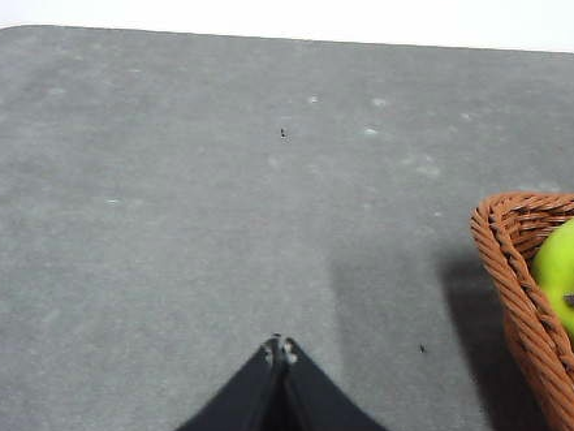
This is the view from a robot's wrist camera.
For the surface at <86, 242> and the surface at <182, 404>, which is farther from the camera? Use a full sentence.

For the surface at <86, 242> versus the surface at <182, 404>, the deeper object is the surface at <86, 242>.

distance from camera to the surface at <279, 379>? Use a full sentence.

From where the picture was taken, the surface at <279, 379> is about 11.0 cm away.

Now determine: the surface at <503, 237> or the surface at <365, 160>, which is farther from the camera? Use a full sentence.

Seen from the camera, of the surface at <503, 237> and the surface at <365, 160> the further one is the surface at <365, 160>.

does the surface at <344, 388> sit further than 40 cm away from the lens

no

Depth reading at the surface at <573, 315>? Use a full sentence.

The surface at <573, 315> sits 23.7 cm from the camera.

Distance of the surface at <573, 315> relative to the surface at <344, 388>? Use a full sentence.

The segment joining the surface at <344, 388> and the surface at <573, 315> has a length of 10.1 cm.

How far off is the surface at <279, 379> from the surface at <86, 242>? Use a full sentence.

The vector from the surface at <86, 242> to the surface at <279, 379> has a length of 26.9 cm.

